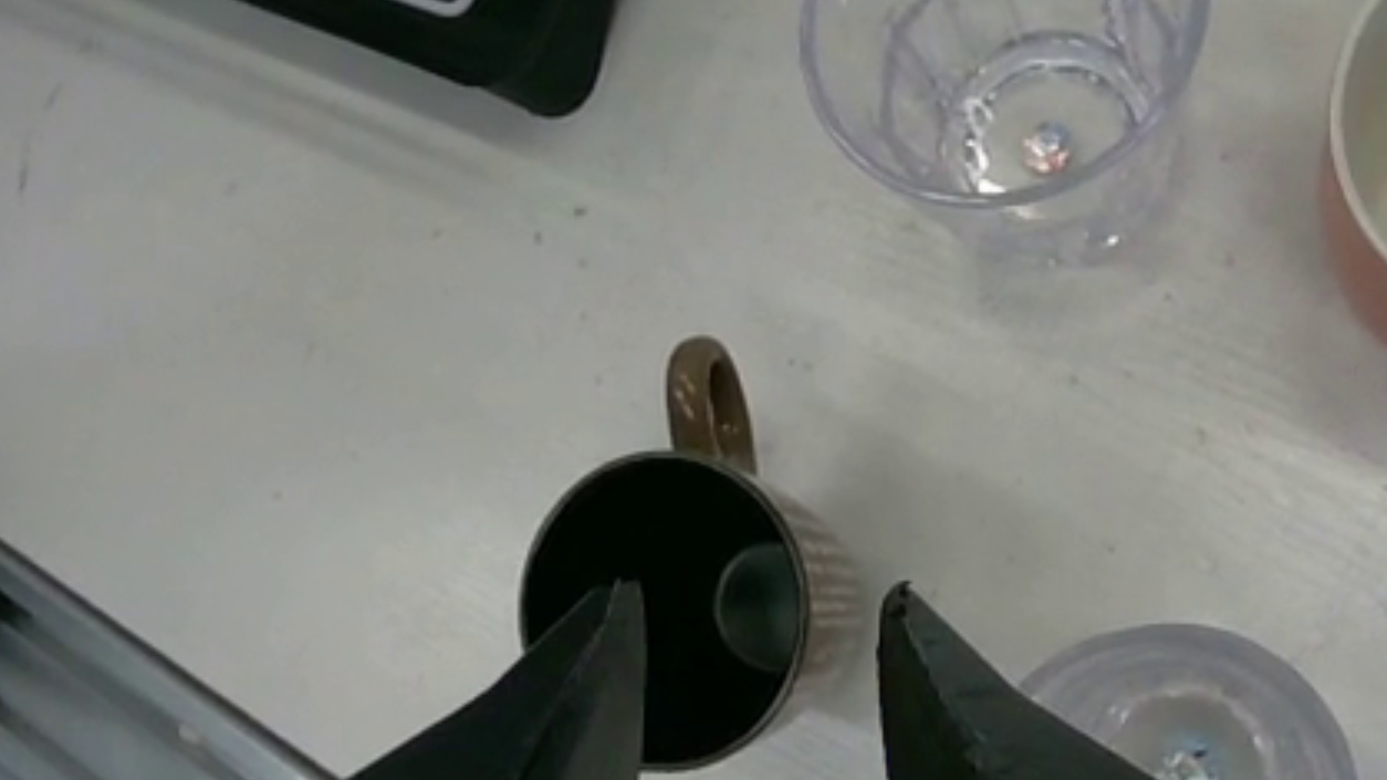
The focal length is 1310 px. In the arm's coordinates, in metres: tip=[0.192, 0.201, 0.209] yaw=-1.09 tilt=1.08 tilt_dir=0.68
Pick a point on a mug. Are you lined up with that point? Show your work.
Mug: pixel (751, 589)
Where the gripper would land if lowered vertically: (1029, 614)
Gap right in the image ≈ -0.070 m
Gap up in the image ≈ 0.006 m
Image right, in the arm's axes = (cos(yaw), sin(yaw)) = (cos(-1.09), sin(-1.09)) = (0.462, -0.887)
Image up, in the arm's axes = (-sin(yaw), cos(yaw)) = (0.887, 0.462)
Move = gap right × image right + gap up × image up = -0.070 × (0.462, -0.887) + 0.006 × (0.887, 0.462) = (-0.027, 0.065) m
New position = tip + move = (0.192, 0.201) + (-0.027, 0.065) = (0.165, 0.266) m
Length of the move = √((-0.027)² + 0.065²) = 0.070 m
Lined up (within 0.02 m)? 0.070 ≥ 0.02, so no
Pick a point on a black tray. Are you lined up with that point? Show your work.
Black tray: pixel (529, 41)
Where the gripper would land if lowered vertically: (1029, 614)
Gap right in the image ≈ -0.121 m
Gap up in the image ≈ 0.152 m
Image right, in the arm's axes = (cos(yaw), sin(yaw)) = (cos(-1.09), sin(-1.09)) = (0.462, -0.887)
Image up, in the arm's axes = (-sin(yaw), cos(yaw)) = (0.887, 0.462)
Move = gap right × image right + gap up × image up = -0.121 × (0.462, -0.887) + 0.152 × (0.887, 0.462) = (0.079, 0.178) m
New position = tip + move = (0.192, 0.201) + (0.079, 0.178) = (0.271, 0.379) m
Length of the move = √(0.079² + 0.178²) = 0.195 m
Lined up (within 0.02 m)? 0.195 ≥ 0.02, so no
